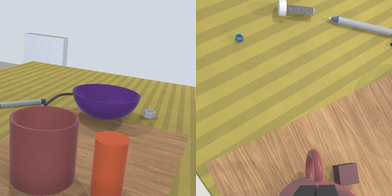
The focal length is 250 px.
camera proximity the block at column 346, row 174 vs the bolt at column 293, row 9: the block
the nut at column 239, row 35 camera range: 37.5 centimetres
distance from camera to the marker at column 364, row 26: 40.2 centimetres
